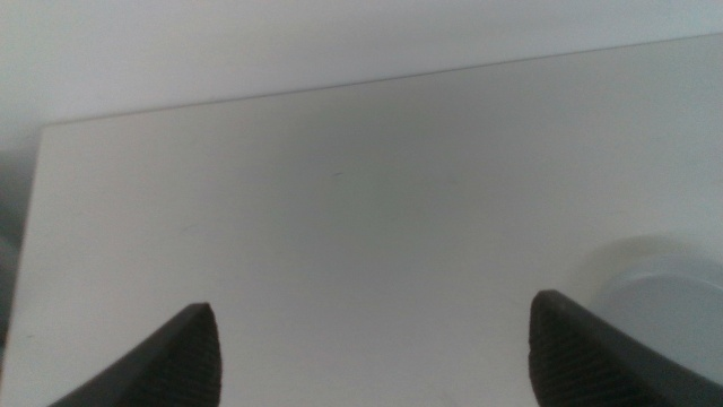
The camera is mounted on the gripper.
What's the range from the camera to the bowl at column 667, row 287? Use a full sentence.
The distance between the lens and the bowl at column 667, row 287 is 459mm.
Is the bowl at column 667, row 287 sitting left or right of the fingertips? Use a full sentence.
With the gripper as reference, the bowl at column 667, row 287 sits to the right.
